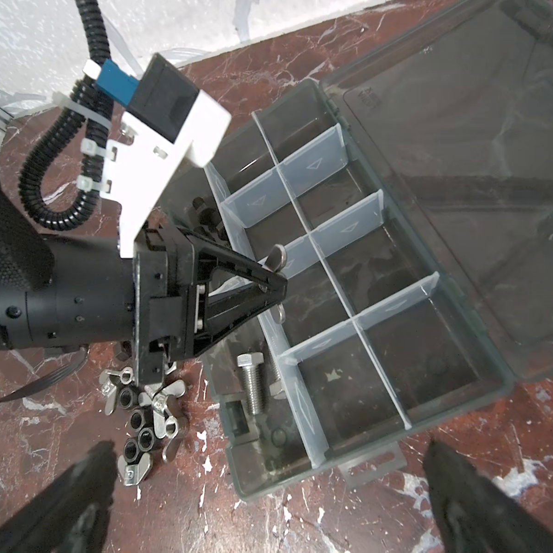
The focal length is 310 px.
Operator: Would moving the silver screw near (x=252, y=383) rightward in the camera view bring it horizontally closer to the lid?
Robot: yes
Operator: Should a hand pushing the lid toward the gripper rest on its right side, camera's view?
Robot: yes
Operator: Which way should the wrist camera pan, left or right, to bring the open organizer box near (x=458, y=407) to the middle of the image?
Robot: right
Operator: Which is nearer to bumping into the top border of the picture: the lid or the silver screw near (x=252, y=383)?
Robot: the lid
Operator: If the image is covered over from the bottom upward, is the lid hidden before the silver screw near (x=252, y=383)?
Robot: no
